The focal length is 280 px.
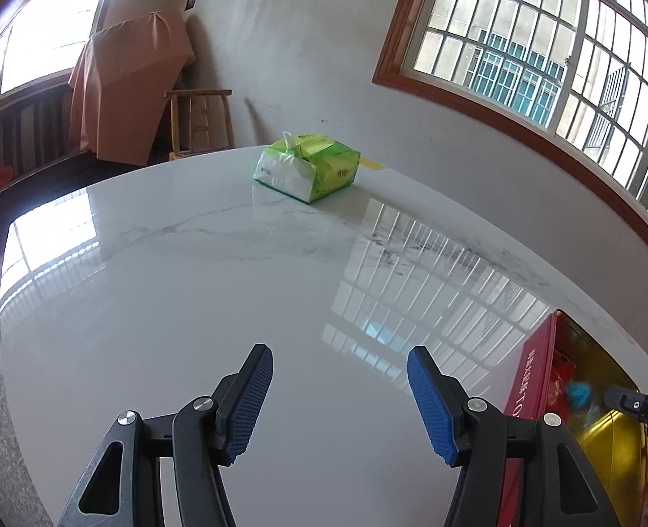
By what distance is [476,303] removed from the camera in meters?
0.256

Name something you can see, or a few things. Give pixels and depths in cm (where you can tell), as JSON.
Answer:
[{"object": "wooden chair", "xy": [199, 122], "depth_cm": 128.1}, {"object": "green tissue pack", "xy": [309, 167], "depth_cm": 32.1}, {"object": "tin", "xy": [530, 378], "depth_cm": 14.7}, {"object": "blue snack", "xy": [579, 393]}]

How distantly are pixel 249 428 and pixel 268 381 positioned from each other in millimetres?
27

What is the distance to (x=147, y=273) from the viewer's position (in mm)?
189

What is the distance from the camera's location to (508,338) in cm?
22.2

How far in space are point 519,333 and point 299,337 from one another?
0.232m

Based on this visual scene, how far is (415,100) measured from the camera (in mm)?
921

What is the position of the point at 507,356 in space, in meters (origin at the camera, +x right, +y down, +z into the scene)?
(0.168, 0.084, 0.202)

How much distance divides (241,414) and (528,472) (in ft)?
0.293

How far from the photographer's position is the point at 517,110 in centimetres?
83.5

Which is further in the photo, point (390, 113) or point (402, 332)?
point (390, 113)

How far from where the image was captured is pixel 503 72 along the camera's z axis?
796 mm

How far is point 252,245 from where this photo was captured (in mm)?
248

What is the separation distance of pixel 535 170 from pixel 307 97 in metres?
1.054

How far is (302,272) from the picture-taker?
234 mm

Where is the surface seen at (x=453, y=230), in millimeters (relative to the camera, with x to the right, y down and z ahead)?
(201, -54, 395)

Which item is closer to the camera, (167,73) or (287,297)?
(287,297)

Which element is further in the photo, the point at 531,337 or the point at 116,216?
the point at 116,216
